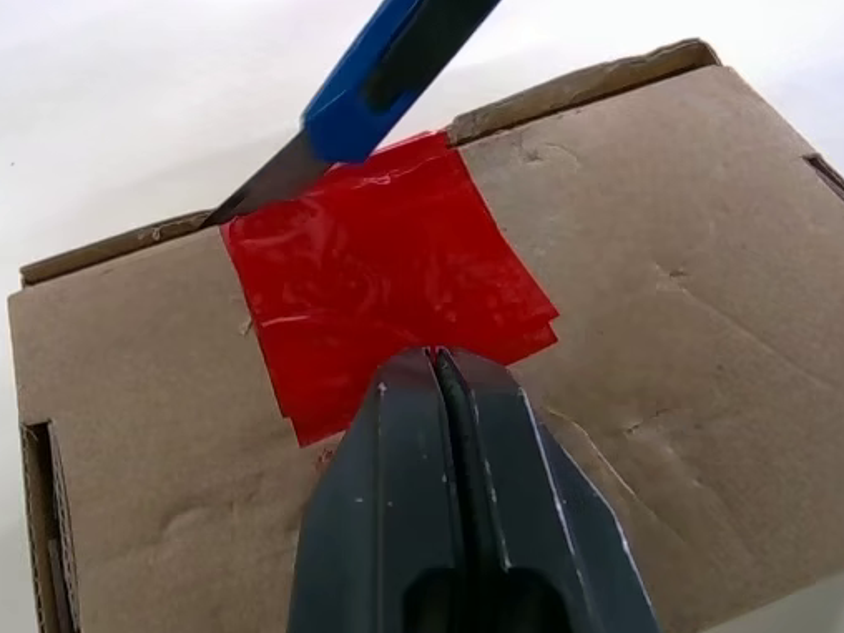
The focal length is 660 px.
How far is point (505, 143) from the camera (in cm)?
13.0
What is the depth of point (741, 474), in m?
0.09
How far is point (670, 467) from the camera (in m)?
0.09
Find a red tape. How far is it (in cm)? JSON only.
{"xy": [387, 261], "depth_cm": 11.8}
